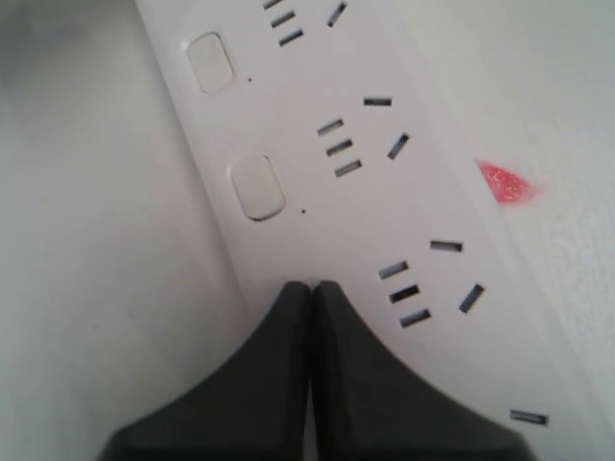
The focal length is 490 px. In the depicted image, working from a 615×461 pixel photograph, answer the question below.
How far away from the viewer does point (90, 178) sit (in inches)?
6.50

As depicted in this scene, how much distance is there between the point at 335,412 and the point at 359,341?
23 mm

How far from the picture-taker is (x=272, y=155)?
13.2cm

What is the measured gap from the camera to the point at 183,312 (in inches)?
5.93

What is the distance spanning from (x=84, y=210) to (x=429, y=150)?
11.5 centimetres

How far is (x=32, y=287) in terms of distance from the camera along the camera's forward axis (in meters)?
0.168

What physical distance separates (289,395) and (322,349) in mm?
24

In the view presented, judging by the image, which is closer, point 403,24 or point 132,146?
point 403,24

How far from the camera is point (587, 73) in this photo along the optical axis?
0.130 meters

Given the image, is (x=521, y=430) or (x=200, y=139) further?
(x=200, y=139)

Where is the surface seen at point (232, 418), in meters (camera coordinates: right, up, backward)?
(-0.009, -0.023, -0.061)

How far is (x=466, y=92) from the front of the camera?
0.133 m

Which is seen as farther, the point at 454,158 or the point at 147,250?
the point at 147,250

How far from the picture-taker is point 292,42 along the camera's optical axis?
132 millimetres

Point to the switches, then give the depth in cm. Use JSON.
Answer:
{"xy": [259, 187], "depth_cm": 13.2}

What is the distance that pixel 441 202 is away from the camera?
0.119 meters

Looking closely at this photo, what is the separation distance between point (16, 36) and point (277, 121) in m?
0.116

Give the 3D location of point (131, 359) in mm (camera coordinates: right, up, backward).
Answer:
(-55, -40, -154)
